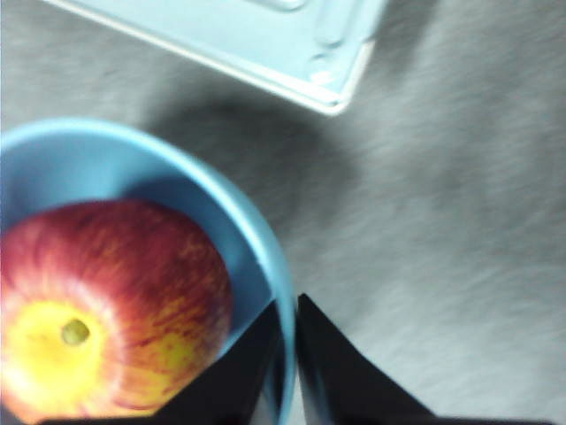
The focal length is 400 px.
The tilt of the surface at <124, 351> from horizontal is 20 degrees.
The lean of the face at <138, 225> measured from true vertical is 27 degrees.
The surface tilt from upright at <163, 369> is 45 degrees.
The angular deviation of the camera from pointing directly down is 16 degrees.
